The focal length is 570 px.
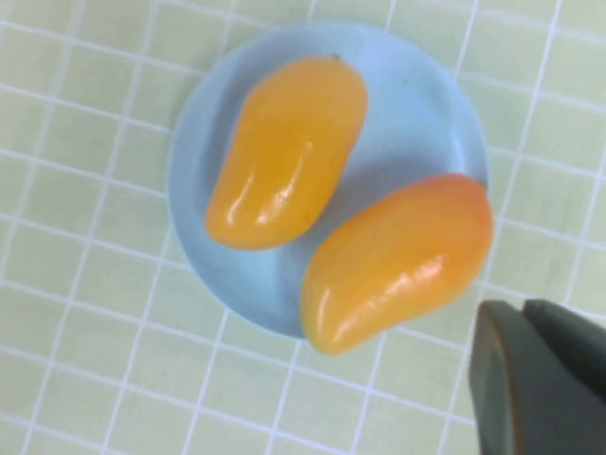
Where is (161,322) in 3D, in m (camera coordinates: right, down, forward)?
(-0.088, 0.052, 0.364)

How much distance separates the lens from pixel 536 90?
35.8 cm

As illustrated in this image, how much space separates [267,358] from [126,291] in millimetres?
99

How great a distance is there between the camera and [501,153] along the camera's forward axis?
35.8 cm

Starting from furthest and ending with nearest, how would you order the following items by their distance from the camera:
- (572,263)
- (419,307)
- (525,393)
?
(572,263)
(419,307)
(525,393)

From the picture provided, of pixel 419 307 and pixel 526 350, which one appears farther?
pixel 419 307

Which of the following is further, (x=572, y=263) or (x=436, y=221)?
(x=572, y=263)

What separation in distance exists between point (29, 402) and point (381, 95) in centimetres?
29.4

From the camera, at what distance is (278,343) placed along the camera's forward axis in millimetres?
359

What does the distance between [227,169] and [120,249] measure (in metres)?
0.10

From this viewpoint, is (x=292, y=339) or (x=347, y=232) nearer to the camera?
(x=347, y=232)

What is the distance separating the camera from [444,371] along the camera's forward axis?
352mm

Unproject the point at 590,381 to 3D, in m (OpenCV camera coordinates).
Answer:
(0.045, 0.022, 0.089)

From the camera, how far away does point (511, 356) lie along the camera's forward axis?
3.62 inches

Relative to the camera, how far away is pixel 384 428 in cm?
35.2

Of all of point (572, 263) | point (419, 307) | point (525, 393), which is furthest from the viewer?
point (572, 263)

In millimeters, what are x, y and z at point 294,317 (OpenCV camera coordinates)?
(-4, 48, 354)

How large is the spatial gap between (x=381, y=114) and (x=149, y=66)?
0.15 m

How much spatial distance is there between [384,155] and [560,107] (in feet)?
0.36

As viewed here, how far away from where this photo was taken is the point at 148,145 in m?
0.37

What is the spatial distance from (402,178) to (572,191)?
0.337ft

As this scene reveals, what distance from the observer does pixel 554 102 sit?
0.36 metres

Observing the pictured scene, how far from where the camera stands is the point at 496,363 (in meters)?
0.10
